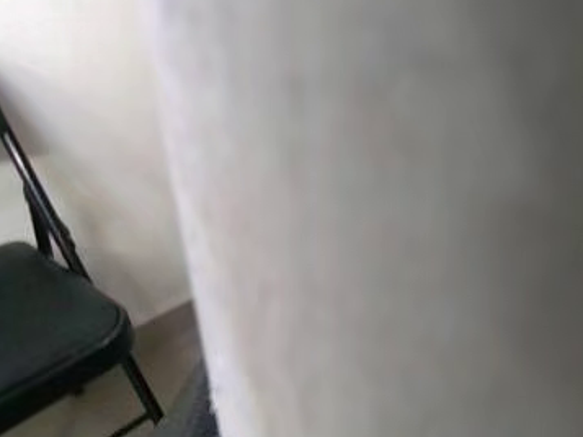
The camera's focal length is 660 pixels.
Q1. Check whether the spot at pixel column 44, row 286 lies at a greater depth than the spot at pixel column 428, row 400.
A1. yes

Q2. Is the spot at pixel column 44, row 384 nearer to the point the photo was taken from than the table leg seen at column 493, row 247?
A2. no

Q3. How far off is the spot at pixel column 324, row 274 from whoever took this picture? (Unit: cm)
A3. approx. 6.3 cm

Q4. distance the spot at pixel column 428, row 400 and the table leg seen at column 493, row 247
(Unit: cm)
A4. approx. 1.6 cm

Q5. How far is the spot at pixel column 560, row 199 from me, looking through this camera? (Unit: cm)
A5. approx. 5.4 cm

